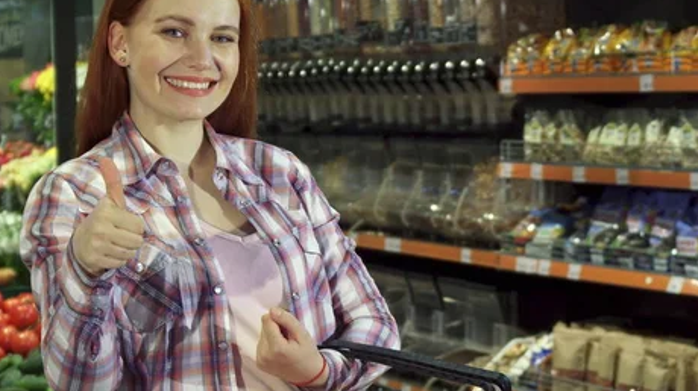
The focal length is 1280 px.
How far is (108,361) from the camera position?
1.58 m

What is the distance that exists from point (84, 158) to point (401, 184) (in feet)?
13.0

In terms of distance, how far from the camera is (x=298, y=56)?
19.8 ft

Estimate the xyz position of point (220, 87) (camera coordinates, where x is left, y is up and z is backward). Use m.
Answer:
(0.18, 0.15, -1.77)

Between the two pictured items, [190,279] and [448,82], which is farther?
[448,82]

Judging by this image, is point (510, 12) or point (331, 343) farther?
point (510, 12)

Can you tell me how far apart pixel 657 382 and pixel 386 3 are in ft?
6.83

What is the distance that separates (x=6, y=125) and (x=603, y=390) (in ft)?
11.0

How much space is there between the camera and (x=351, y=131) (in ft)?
19.9

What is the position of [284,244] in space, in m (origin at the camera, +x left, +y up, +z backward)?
(0.09, -0.07, -1.79)

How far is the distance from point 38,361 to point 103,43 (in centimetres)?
210

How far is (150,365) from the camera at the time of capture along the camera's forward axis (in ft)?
5.54

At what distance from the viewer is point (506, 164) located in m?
4.92

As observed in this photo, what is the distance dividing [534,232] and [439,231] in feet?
1.89

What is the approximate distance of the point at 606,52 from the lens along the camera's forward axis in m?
4.55

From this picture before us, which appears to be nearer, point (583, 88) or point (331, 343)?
point (331, 343)

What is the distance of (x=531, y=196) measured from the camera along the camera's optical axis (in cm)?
511

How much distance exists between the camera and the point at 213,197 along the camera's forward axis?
1830mm

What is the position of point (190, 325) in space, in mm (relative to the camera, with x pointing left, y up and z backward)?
(210, -172, -1690)

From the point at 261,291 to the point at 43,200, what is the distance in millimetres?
331

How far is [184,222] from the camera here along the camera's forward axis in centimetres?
173
